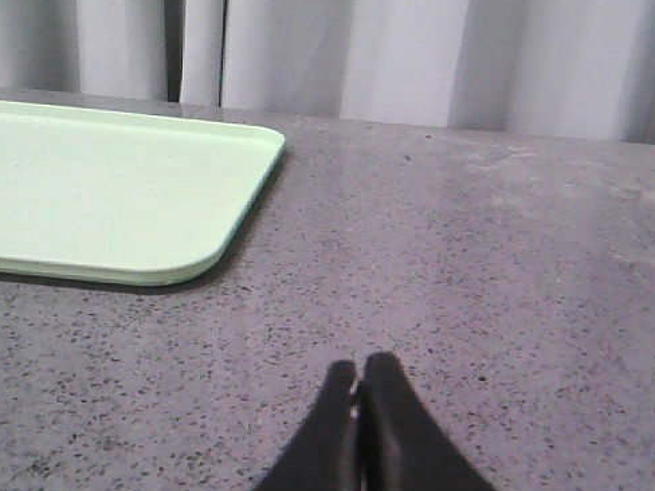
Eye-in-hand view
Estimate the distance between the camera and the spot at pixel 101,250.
358 mm
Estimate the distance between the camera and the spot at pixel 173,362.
275 mm
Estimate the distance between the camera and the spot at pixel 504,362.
286 mm
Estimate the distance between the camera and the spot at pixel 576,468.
231 mm
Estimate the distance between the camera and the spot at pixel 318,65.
651 mm
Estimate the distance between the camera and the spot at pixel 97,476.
218 mm
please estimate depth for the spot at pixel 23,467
221 mm
